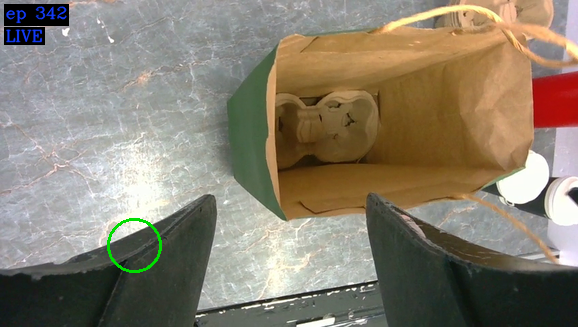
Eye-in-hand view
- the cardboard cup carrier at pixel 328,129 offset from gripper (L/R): Right: 2.2 in.
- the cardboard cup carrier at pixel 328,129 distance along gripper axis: 9.4 in.
